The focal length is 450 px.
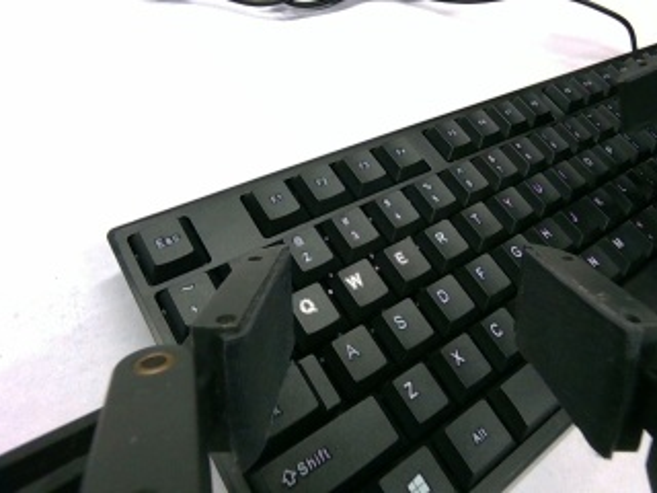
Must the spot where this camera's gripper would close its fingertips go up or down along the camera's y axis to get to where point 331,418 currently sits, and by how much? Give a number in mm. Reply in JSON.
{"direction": "down", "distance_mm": 41}

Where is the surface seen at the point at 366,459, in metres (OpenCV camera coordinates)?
(0.010, 0.057, 0.119)

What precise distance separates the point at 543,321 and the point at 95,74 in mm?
211

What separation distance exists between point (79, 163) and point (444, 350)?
0.153 m

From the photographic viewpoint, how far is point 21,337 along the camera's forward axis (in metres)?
0.143

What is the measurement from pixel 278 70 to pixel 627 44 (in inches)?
10.39

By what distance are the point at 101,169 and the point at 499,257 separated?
6.17 inches

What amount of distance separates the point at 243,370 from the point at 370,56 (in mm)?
223

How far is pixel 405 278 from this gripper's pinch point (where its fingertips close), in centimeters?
3.7

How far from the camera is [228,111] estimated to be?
0.208 metres

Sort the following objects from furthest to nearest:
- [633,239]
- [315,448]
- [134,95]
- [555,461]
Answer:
[134,95] > [633,239] > [555,461] > [315,448]

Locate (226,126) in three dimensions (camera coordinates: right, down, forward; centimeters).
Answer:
(-4.5, -5.4, 20.4)

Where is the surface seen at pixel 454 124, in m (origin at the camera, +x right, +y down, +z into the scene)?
(0.056, -0.054, 0.193)

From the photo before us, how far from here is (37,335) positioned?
0.143m

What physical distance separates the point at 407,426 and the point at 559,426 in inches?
2.04

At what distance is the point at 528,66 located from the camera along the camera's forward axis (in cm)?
27.2

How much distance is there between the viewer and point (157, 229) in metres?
0.145

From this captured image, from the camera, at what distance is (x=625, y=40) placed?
31.1 centimetres

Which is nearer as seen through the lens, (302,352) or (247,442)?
(247,442)

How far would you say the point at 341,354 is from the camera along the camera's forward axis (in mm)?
132

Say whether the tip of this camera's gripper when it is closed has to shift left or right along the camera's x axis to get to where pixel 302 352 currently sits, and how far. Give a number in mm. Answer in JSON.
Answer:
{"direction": "left", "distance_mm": 28}

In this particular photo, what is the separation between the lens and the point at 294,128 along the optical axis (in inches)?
8.24

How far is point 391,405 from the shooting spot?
130 millimetres

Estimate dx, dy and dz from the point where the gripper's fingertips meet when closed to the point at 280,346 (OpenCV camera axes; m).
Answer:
(-0.030, 0.013, -0.020)

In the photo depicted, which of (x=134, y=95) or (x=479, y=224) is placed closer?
(x=479, y=224)

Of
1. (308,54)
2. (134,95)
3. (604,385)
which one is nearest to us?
(604,385)

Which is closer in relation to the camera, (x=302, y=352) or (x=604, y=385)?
(x=604, y=385)
